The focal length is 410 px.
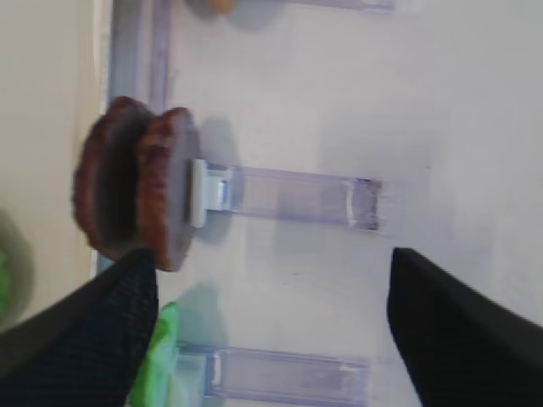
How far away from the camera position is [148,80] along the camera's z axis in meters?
0.283

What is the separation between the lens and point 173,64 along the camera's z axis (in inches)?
11.13

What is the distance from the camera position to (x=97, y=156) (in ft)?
0.630

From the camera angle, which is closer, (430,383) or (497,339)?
(497,339)

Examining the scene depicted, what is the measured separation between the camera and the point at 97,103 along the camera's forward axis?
0.281 m

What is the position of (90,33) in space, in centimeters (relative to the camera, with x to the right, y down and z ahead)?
(-12.2, -10.4, 27.9)

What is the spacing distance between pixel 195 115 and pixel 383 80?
130 millimetres

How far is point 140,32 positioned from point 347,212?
18.6cm

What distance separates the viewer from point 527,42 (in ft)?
0.923

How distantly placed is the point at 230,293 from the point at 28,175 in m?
0.159

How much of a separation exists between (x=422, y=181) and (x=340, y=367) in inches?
5.56

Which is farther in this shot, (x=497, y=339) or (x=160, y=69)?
(x=160, y=69)

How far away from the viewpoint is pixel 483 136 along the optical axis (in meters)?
0.284

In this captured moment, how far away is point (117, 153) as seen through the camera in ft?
0.667

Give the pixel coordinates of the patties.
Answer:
(137, 194)

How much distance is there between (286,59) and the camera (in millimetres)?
282

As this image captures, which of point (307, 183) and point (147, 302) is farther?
point (307, 183)

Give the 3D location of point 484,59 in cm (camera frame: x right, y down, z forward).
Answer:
(14.2, -8.8, 28.2)
